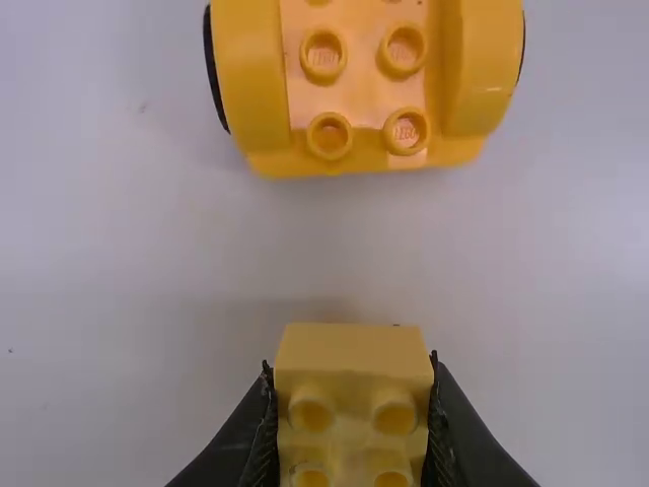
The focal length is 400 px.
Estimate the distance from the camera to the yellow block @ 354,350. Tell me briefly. 3.4 inches.
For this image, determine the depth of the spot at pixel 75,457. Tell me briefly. Around 4.5 inches.
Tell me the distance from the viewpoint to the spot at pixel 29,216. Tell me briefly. Depth: 4.0 inches.
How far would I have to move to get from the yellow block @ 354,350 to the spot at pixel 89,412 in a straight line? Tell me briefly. Approximately 3.3 inches.
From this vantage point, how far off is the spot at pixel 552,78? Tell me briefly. 4.0 inches.
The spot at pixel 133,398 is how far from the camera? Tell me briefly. Maybe 4.4 inches.
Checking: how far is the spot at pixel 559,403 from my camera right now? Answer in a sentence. It's 4.7 inches away.
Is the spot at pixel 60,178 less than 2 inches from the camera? no
